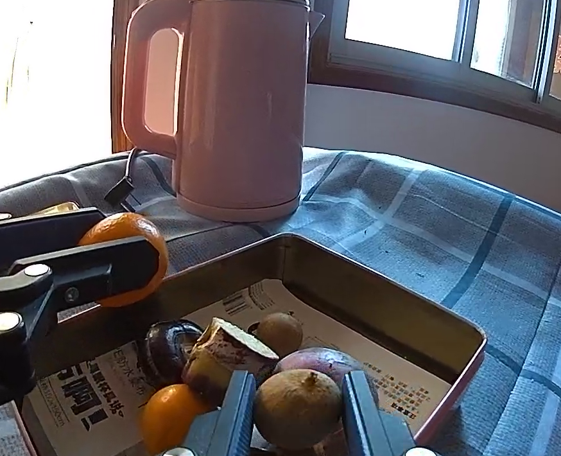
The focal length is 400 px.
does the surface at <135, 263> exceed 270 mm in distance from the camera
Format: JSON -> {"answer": false}
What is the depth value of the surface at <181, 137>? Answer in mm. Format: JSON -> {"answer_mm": 390}
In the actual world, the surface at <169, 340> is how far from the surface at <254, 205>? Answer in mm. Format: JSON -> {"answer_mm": 228}
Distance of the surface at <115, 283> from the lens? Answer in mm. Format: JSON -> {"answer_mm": 121}
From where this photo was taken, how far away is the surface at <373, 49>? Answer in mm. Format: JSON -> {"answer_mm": 1167}
